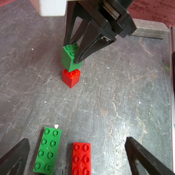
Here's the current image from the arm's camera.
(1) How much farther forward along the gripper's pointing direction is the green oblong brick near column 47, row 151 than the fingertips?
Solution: 0.04 m.
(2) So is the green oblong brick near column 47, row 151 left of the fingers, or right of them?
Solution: Left.
